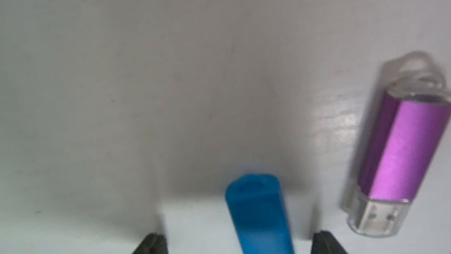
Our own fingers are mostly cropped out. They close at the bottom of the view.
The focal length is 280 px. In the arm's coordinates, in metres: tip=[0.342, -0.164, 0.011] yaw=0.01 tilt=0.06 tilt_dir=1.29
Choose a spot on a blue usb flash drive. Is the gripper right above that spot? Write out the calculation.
Blue usb flash drive: at (261, 239)
Where the gripper would land: (243, 245)
Gap right in the picture: about 0.006 m
Gap up in the picture: about 0.007 m
Picture right, in the arm's axes = (cos(yaw), sin(yaw)) = (cos(0.01), sin(0.01)) = (1.000, 0.010)
Picture up, in the arm's axes = (-sin(yaw), cos(yaw)) = (-0.010, 1.000)
Move = gap right * picture right + gap up * picture up = 0.006 * (1.000, 0.010) + 0.007 * (-0.010, 1.000) = (0.006, 0.007) m
Goal = tip + move = (0.342, -0.164) + (0.006, 0.007) = (0.348, -0.157) m
Length of the move = sqrt(0.006^2 + 0.007^2) = 0.009 m
Lined up (within 0.02 m)? 0.009 < 0.02, so yes
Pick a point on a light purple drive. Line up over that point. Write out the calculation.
Light purple drive: at (402, 144)
Where the gripper would land: (243, 245)
Gap right in the picture: about 0.043 m
Gap up in the picture: about 0.042 m
Picture right, in the arm's axes = (cos(yaw), sin(yaw)) = (cos(0.01), sin(0.01)) = (1.000, 0.010)
Picture up, in the arm's axes = (-sin(yaw), cos(yaw)) = (-0.010, 1.000)
Move = gap right * picture right + gap up * picture up = 0.043 * (1.000, 0.010) + 0.042 * (-0.010, 1.000) = (0.043, 0.042) m
Goal = tip + move = (0.342, -0.164) + (0.043, 0.042) = (0.385, -0.122) m
Length of the move = sqrt(0.043^2 + 0.042^2) = 0.060 m
Lined up before the move (within 0.02 m)? 0.060 >= 0.02, so no
